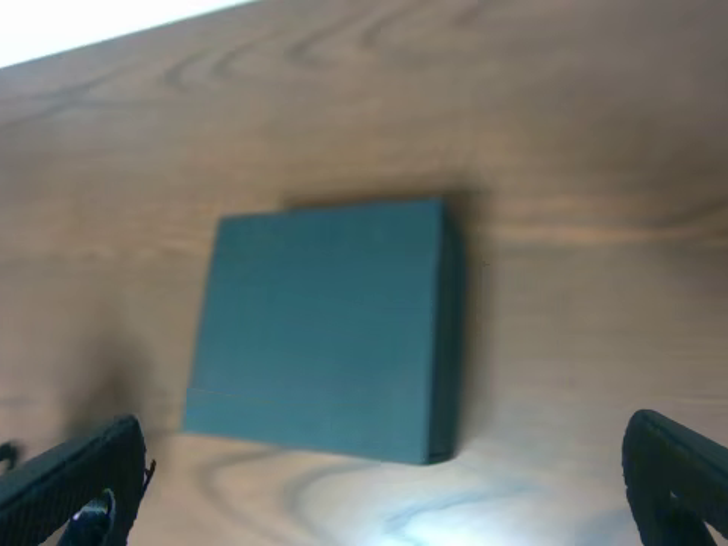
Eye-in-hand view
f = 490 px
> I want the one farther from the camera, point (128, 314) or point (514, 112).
point (128, 314)
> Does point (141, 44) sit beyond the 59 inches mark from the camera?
no
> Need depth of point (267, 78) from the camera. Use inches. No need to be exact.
23
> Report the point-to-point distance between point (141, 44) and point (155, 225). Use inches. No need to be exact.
12
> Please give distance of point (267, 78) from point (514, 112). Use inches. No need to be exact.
12
